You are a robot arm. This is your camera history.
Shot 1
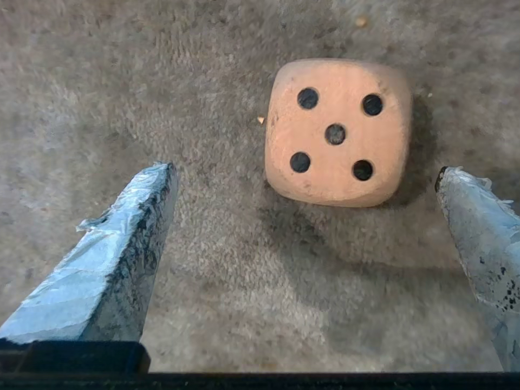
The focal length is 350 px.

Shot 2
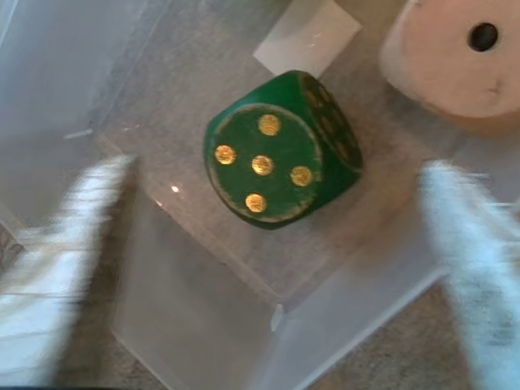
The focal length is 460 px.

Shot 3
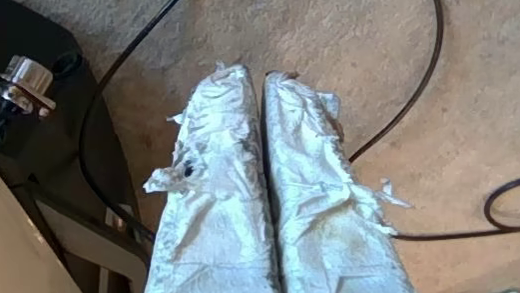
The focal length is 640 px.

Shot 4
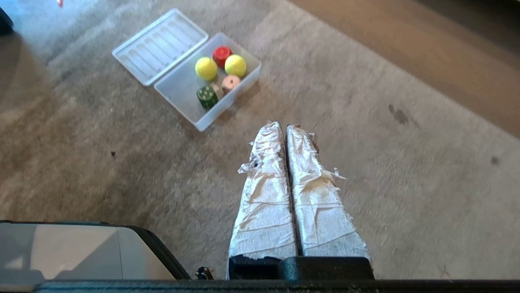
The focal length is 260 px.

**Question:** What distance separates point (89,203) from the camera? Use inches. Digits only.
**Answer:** 27.5

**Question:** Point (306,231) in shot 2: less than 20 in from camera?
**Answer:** yes

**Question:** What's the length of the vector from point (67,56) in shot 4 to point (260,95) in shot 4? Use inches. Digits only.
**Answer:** 25.8

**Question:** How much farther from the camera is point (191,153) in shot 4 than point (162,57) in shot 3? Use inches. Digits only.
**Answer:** 7.0

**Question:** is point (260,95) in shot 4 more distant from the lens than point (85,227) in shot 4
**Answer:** yes

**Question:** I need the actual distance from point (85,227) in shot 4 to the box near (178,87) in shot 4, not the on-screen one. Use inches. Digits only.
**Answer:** 19.6

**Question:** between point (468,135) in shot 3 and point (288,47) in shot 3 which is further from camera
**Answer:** point (468,135) in shot 3

